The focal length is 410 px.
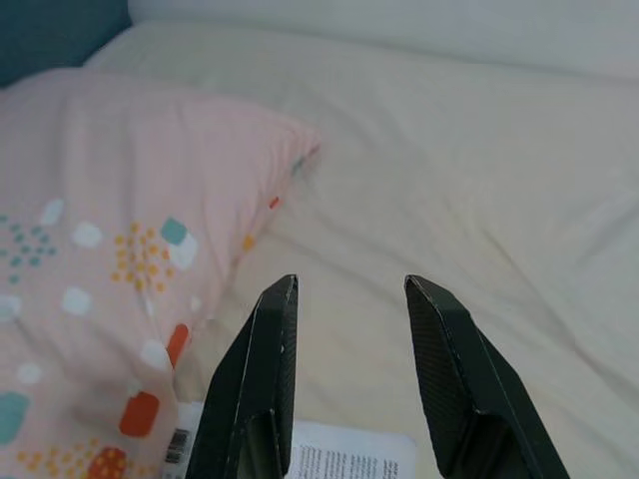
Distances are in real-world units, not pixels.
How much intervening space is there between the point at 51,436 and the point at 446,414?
0.892 ft

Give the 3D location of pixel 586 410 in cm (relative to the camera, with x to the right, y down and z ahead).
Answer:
(23.9, 15.8, 36.2)

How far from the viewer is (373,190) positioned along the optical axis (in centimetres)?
52.8

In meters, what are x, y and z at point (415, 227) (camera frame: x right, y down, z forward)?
(0.116, -0.009, 0.491)

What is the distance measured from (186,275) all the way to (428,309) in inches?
10.93

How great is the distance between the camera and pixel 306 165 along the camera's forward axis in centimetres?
55.5

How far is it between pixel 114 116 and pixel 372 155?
327mm

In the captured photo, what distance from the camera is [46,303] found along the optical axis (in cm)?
27.3

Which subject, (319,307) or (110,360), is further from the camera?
(319,307)

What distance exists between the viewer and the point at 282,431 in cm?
7.4

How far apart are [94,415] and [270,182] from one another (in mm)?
278

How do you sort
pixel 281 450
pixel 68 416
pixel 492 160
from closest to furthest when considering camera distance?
1. pixel 281 450
2. pixel 68 416
3. pixel 492 160

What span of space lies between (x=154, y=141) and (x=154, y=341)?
0.20 metres

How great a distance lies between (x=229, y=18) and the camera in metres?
0.83

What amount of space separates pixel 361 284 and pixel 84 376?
26.3 cm

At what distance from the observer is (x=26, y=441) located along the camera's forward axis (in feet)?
0.80

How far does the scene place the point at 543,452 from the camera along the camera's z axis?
64 mm

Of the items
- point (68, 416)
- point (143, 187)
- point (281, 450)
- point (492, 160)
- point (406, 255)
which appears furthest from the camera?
point (492, 160)

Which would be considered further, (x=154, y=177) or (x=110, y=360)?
(x=154, y=177)

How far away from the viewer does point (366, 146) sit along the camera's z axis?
1.921 feet

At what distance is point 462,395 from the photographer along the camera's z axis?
0.07m

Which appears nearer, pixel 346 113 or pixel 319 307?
pixel 319 307

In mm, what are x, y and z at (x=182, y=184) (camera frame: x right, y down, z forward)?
(-126, -46, 374)
